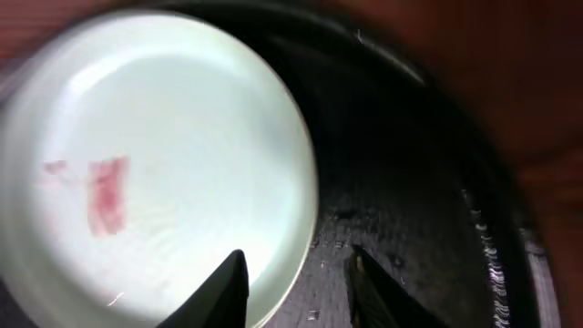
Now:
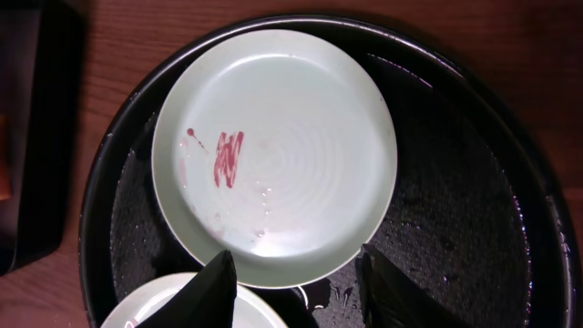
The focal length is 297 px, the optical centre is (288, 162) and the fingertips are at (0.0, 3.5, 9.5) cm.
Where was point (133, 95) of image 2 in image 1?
out of view
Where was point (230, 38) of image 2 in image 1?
[85, 31]
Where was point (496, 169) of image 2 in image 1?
[440, 161]
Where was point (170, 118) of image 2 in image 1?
[13, 153]
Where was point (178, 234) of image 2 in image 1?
[51, 307]
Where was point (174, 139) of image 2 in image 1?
[26, 182]
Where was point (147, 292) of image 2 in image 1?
out of view
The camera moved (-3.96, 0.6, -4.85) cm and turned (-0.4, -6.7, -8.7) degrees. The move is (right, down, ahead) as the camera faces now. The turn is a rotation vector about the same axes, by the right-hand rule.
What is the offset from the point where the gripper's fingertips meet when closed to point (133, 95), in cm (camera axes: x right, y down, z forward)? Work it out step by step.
Match in image 1: out of view, so can't triangulate
Depth ≈ 24.4 cm
Right of the camera ≈ -12.9 cm
Down from the camera ≈ -5.6 cm
From the fingertips = (right, down, depth) - fingertips = (-12.9, -5.6, 24.4) - (0.0, 3.5, 9.5) = (-12.9, -9.1, 14.9) cm
Between the fingers? no
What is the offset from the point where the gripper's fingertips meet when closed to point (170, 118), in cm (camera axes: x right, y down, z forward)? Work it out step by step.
Match in image 1: (13, 153)
Lens distortion: small
Corrected for the turn = (13, 153) rotated by (0.4, 6.7, 8.7) degrees = (75, 117)
Shift in x = 75 - 170 = -95 px
Pixels from centre = 75 - 288 = -213 px
Depth = (focal length · move right - pixels from centre · move ahead) / shift = (297 · (-3.96) - (-213) · (-4.85)) / (-95) = (-1176.12 - 1033.05) / (-95) = -2209.17 / (-95) = 23.3 cm
Right of the camera = (x - centre x) · depth / focal length = (170 - 288) · 23.3 / 297 = -9.3 cm
Down from the camera = (y - centre y) · depth / focal length = (118 - 162) · 23.3 / 297 = -3.5 cm
From the fingertips = (right, down, depth) - fingertips = (-9.3, -3.5, 23.3) - (0.0, 3.5, 9.5) = (-9.3, -7.0, 13.8) cm
Between the fingers? no
